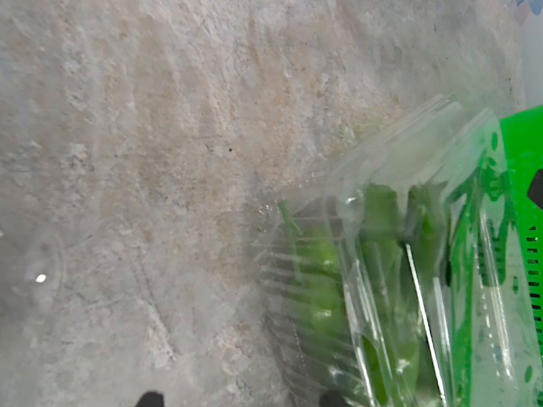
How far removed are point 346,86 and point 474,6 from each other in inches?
11.08

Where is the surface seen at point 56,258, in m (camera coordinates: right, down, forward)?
(-0.064, 0.015, 0.117)

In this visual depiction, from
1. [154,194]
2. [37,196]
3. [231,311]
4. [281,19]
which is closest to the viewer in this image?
[37,196]

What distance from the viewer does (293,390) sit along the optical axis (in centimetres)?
19.4

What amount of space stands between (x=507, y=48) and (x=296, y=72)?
433 millimetres

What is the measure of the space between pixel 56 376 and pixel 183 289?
0.158 ft

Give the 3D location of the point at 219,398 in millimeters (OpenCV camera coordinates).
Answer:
(-21, 70, 162)

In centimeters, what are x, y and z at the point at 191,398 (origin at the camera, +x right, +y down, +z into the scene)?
(-3.0, 6.7, 15.3)

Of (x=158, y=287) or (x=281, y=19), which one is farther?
(x=281, y=19)

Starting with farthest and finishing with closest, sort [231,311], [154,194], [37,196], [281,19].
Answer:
[281,19] → [231,311] → [154,194] → [37,196]

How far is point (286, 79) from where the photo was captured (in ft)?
0.652

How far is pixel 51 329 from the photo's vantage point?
0.382 ft

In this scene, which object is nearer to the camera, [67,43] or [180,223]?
[67,43]

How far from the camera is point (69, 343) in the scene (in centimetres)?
12.0

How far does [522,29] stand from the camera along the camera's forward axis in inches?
24.26

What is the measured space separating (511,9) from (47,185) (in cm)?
62.1

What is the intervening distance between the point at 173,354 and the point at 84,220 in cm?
5.6

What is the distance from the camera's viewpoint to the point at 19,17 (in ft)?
0.360

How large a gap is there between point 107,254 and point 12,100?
0.169ft

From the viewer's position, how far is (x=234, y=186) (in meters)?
0.171

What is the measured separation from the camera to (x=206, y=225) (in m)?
0.159

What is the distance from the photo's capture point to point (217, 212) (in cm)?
16.4

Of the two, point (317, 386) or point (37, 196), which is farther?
point (317, 386)
